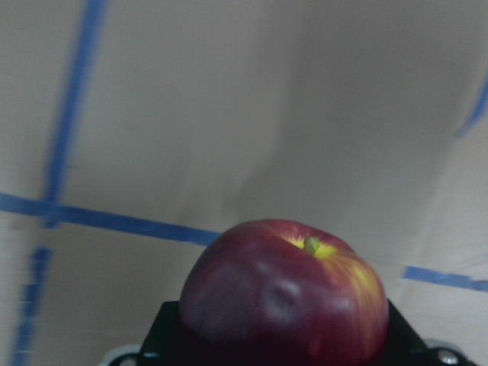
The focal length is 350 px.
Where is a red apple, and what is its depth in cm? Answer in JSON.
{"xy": [278, 293], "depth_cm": 13.5}
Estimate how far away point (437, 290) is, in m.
0.26
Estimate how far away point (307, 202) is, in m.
0.23
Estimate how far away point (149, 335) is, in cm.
12.1
